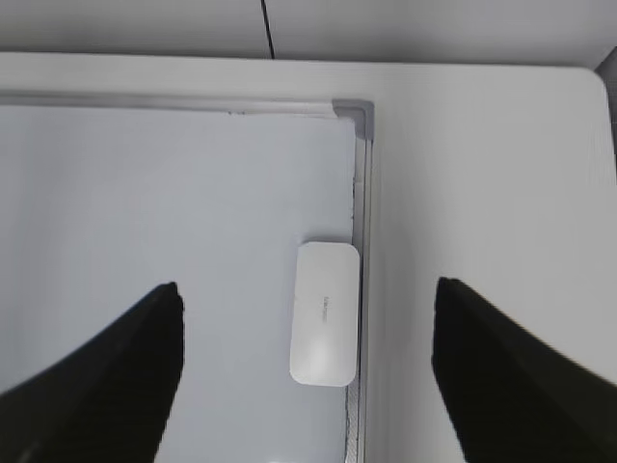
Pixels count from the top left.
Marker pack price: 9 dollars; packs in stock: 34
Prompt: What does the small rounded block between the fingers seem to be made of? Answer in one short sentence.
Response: Its outside looks like smooth plastic.

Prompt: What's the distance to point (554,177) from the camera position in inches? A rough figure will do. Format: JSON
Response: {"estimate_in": 20}

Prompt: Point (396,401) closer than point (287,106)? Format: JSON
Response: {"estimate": true}

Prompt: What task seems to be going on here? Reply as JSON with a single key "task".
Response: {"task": "reaching toward a white block on a board, perhaps to pick it up or move it"}

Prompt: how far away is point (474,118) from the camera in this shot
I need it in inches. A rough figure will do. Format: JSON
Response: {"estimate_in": 21}

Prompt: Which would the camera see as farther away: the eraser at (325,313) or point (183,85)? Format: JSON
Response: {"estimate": "point (183,85)"}

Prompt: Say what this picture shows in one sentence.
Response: Two dark, blurry gripper fingers are on either side of a view of a pale board with a grey frame, with a white rounded rectangular block on it near the frame's edge.

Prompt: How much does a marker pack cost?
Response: 9 dollars

